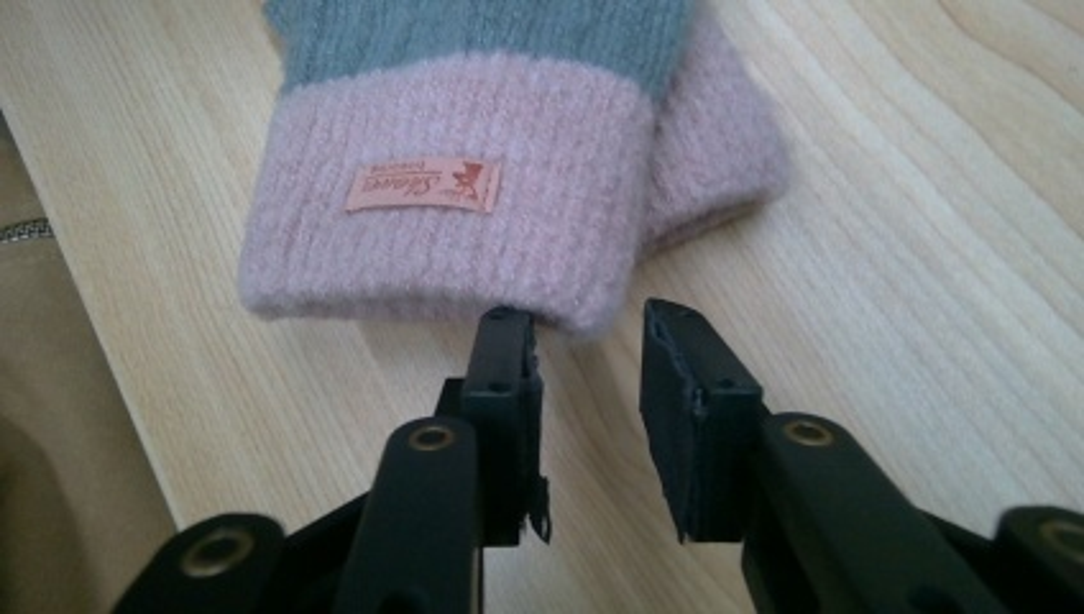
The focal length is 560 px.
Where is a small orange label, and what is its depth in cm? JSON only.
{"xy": [420, 188], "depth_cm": 10.9}
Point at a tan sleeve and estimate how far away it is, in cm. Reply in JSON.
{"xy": [52, 423], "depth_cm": 15.6}
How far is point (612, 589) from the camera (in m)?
0.124
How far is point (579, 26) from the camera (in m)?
0.118
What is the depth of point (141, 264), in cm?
15.2
